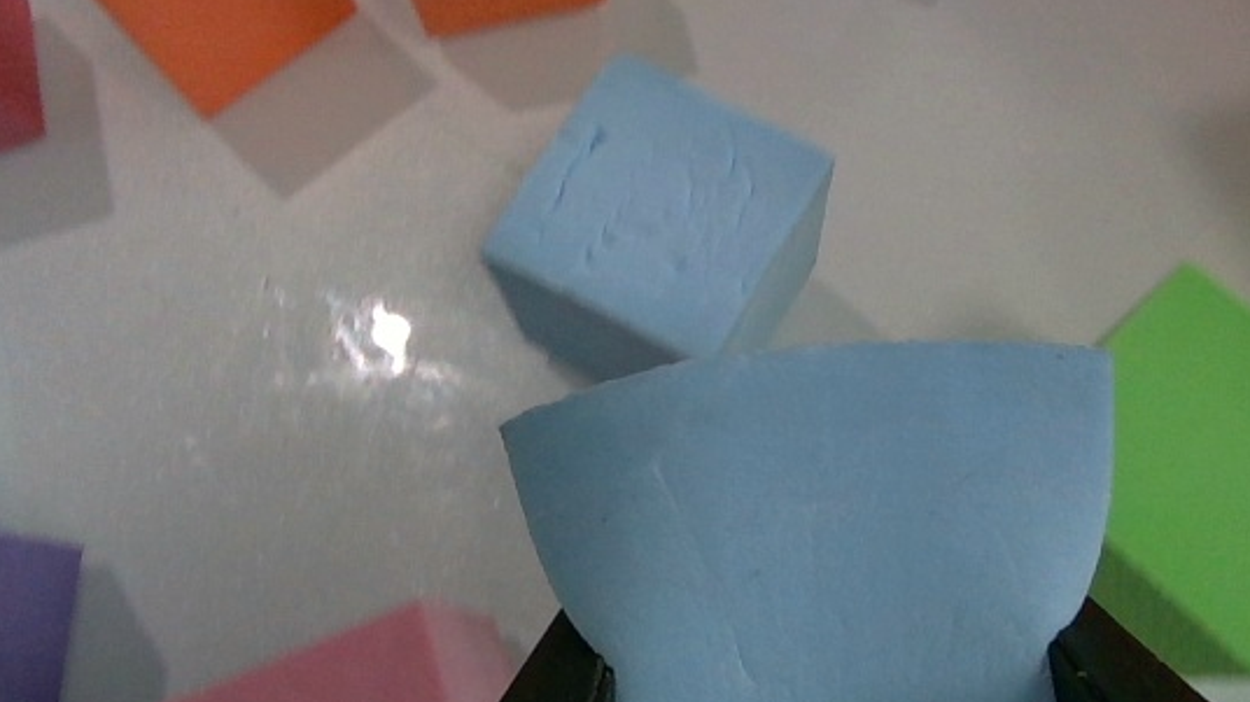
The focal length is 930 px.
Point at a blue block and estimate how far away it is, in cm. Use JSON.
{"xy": [658, 222], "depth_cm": 20.2}
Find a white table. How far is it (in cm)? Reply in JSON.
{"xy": [236, 418], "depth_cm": 25.3}
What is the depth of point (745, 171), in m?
0.207
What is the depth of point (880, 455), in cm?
8.5
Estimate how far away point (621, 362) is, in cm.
22.0
